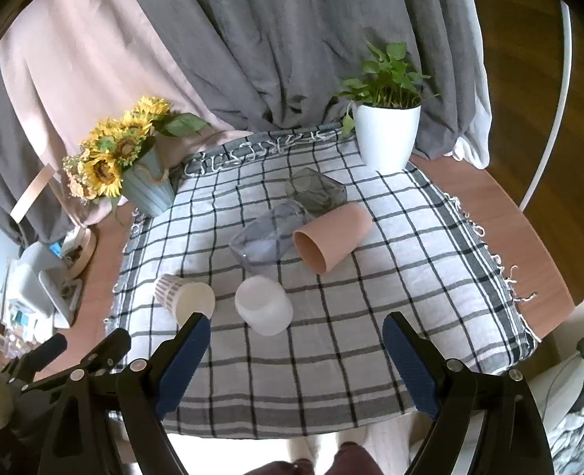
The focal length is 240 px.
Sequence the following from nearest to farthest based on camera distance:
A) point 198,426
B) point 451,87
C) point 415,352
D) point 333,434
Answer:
point 415,352
point 198,426
point 451,87
point 333,434

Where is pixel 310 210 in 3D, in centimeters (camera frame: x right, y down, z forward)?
(2.9, -4.3, 38.6)

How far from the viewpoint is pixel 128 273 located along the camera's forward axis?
43.3 centimetres

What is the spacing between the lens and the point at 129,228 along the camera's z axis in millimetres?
549

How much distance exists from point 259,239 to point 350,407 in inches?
10.01

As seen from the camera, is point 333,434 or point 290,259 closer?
point 290,259

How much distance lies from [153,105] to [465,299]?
0.654 meters

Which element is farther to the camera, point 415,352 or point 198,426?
point 198,426

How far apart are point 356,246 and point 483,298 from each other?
0.711 feet

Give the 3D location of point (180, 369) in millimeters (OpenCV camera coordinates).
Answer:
(-42, 49, 74)

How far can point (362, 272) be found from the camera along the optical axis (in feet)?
1.128

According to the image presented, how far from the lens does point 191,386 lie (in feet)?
0.895

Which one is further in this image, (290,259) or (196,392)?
(290,259)

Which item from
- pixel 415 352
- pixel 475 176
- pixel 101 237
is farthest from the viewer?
pixel 101 237

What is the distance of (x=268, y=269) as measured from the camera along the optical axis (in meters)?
0.379

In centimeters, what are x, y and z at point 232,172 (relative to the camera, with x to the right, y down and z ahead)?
(-14.8, -16.3, 57.9)

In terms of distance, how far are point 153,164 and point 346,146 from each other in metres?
0.453

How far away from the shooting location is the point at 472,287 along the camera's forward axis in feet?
0.932

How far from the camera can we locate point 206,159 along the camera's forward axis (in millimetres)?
594

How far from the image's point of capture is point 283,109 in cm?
54.8

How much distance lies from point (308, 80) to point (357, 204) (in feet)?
1.005

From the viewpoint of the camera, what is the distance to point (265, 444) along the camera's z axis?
703mm

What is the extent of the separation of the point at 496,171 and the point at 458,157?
0.346 feet
